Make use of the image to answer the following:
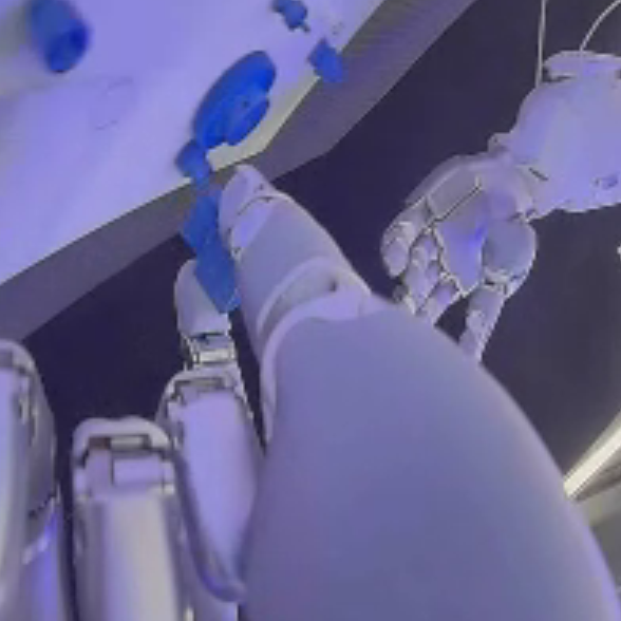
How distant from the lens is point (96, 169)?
0.19 m

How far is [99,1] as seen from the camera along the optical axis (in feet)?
0.35

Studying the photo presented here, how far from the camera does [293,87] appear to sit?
35.2 cm

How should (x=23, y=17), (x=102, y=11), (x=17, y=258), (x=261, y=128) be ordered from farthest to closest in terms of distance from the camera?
1. (x=261, y=128)
2. (x=17, y=258)
3. (x=102, y=11)
4. (x=23, y=17)

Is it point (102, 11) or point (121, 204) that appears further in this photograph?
point (121, 204)

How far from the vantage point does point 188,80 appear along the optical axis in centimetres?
20.4

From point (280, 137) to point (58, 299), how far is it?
0.908 ft

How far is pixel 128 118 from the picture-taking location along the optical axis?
0.604 ft

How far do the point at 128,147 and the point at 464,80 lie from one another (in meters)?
0.76

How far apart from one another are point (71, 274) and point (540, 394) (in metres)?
1.17

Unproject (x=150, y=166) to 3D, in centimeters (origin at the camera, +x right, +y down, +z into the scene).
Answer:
(-9.7, -7.2, 24.6)

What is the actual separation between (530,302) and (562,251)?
0.15m

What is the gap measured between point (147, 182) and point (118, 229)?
46 mm

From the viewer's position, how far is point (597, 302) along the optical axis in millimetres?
1056

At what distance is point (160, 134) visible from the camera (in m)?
0.22

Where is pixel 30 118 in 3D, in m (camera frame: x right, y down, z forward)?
(-0.096, -0.056, 0.126)

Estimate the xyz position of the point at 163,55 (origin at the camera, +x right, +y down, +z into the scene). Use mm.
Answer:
(-62, -89, 167)

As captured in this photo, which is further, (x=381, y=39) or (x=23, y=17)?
(x=381, y=39)

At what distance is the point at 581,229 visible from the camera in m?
1.04

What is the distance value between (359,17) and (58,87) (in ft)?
0.89

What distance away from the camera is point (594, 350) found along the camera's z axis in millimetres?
1069

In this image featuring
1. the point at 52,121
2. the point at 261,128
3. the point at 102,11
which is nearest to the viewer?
the point at 102,11

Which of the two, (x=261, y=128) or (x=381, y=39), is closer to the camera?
(x=261, y=128)
